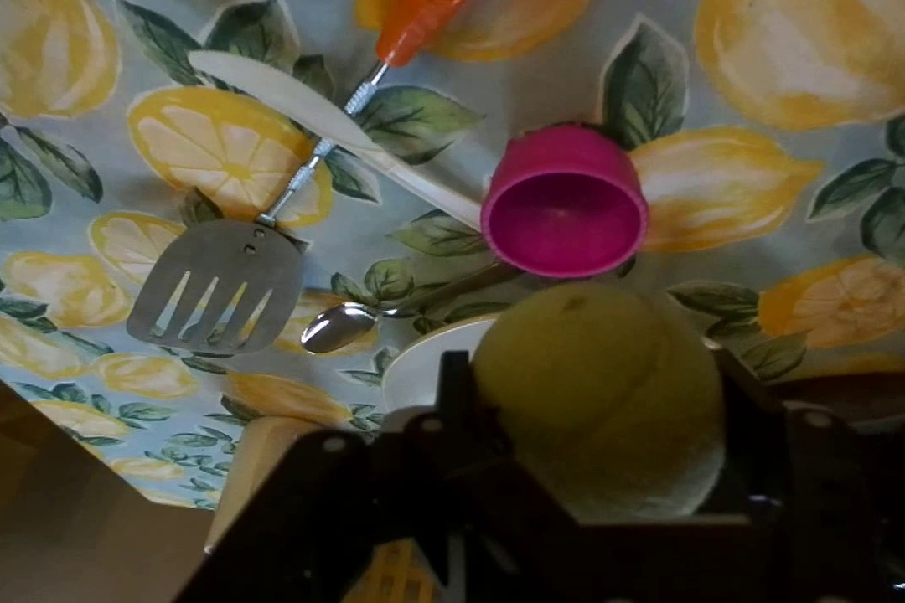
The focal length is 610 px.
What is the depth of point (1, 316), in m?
0.389
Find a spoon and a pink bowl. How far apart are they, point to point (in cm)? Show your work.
Spoon: at (347, 321), depth ~ 33.1 cm
Pink bowl: at (562, 216), depth ~ 24.3 cm
Gap across the image ~ 11.2 cm
Depth gap = 33.1 - 24.3 = 8.8 cm
Straight-line distance = sqrt(gap across the image**2 + depth gap**2) = sqrt(11.2**2 + 8.8**2) = 14.2 cm
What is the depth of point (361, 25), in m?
0.200
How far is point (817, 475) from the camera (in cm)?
9.7
